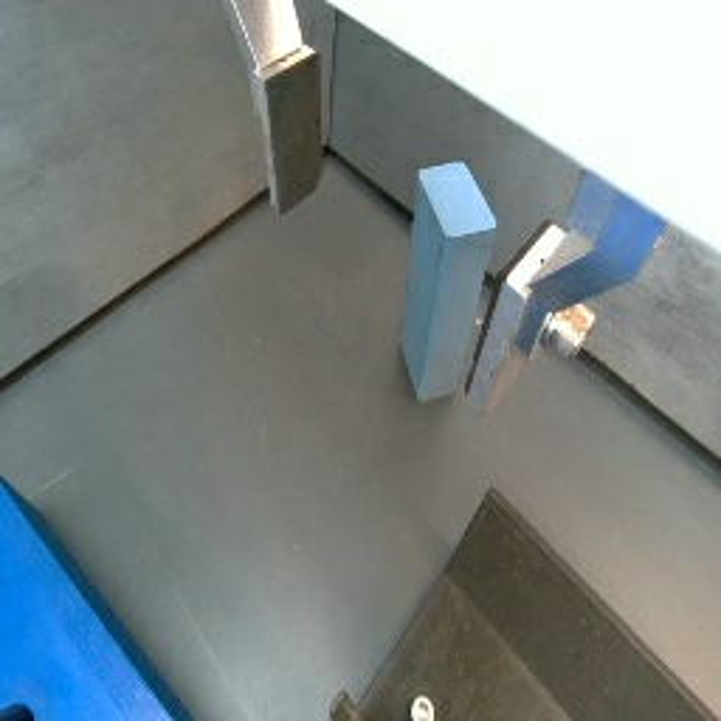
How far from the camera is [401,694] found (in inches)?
7.78

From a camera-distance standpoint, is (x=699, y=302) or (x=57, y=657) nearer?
(x=57, y=657)

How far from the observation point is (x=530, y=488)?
251 millimetres

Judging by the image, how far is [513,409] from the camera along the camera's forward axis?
0.906ft

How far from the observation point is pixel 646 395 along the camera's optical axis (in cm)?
26.7

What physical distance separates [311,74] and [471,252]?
0.115 meters

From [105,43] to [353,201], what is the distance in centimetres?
19.3

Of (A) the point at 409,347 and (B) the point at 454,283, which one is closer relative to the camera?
(B) the point at 454,283

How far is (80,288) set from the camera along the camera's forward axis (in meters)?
0.296

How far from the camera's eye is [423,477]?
25.5cm

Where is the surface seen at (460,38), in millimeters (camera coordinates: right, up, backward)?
(19, 44, -79)

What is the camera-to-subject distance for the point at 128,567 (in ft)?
0.752

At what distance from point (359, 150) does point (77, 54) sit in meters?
0.207

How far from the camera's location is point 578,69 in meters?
0.067

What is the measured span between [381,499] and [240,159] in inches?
9.17

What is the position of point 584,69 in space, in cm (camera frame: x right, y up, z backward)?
(3.5, 3.3, -6.6)

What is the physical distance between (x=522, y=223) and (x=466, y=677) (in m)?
0.219

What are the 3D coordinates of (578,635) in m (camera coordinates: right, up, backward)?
(0.099, -0.089, -0.190)

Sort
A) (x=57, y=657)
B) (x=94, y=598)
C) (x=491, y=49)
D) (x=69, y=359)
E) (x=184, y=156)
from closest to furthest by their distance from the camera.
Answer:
1. (x=491, y=49)
2. (x=57, y=657)
3. (x=94, y=598)
4. (x=69, y=359)
5. (x=184, y=156)

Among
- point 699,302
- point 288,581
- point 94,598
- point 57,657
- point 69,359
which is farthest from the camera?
point 69,359

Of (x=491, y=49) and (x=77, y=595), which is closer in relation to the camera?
(x=491, y=49)

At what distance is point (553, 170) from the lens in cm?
29.6

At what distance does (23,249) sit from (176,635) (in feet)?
0.679
